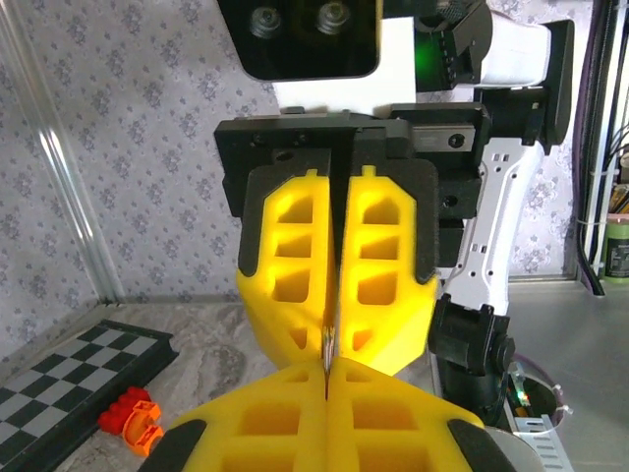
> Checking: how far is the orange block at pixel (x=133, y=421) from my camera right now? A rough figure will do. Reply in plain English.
Looks like 51 cm.
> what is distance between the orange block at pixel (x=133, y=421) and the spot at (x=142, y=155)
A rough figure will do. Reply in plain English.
About 51 cm.
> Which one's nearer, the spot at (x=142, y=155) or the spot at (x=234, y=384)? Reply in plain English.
It's the spot at (x=234, y=384).
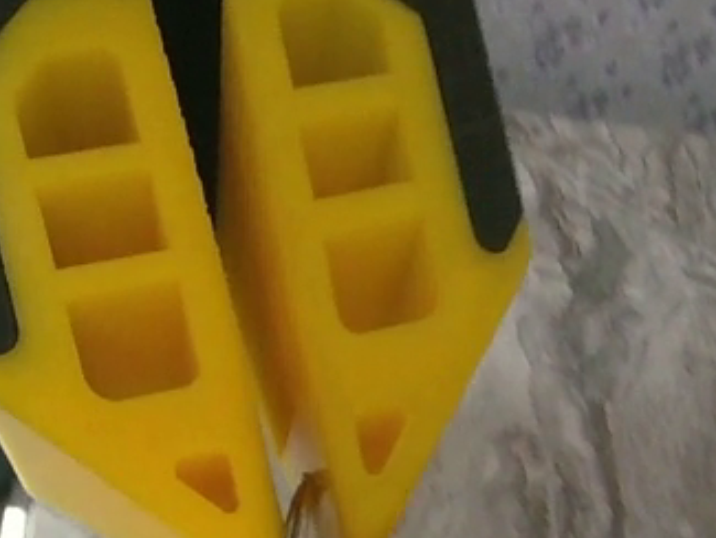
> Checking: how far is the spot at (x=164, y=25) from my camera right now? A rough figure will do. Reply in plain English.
Looks like 11 cm.
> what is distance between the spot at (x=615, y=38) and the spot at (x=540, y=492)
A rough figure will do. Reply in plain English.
About 42 cm.
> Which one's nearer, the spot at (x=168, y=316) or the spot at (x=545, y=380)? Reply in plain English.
It's the spot at (x=168, y=316).
